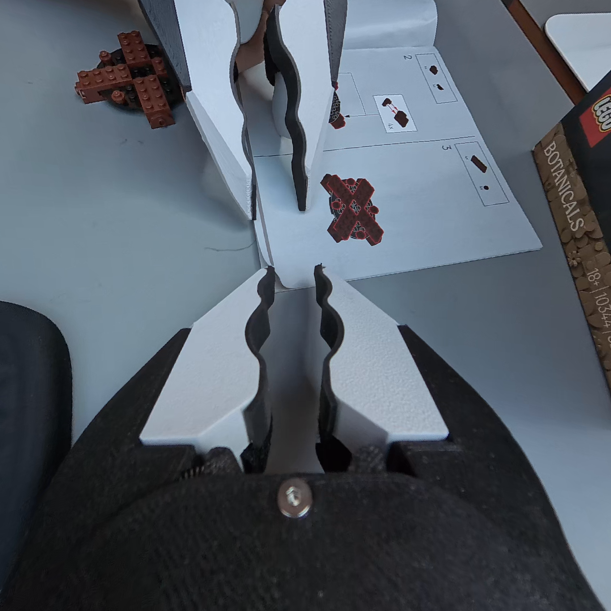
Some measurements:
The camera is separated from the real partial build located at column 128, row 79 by 187 millimeters.
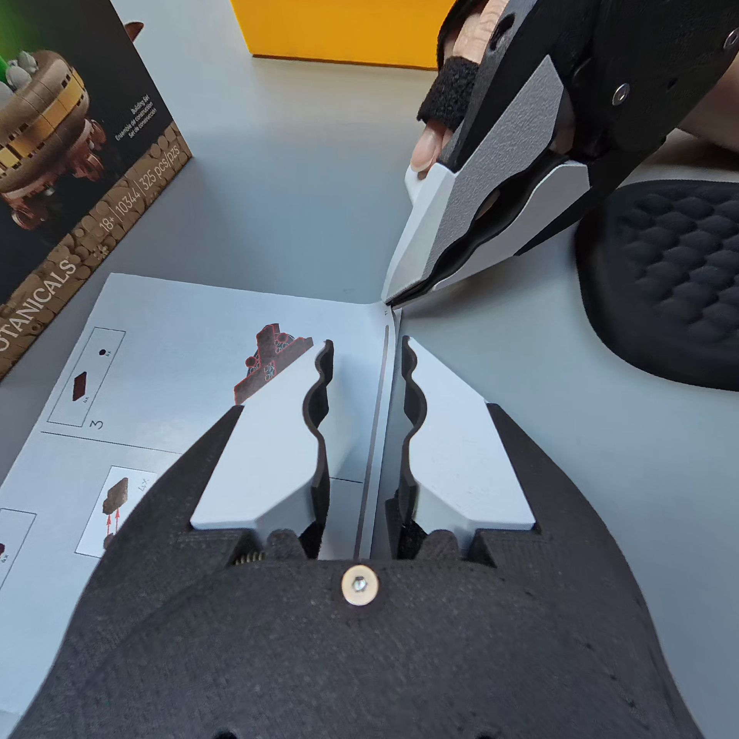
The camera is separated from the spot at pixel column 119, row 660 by 43 millimeters.
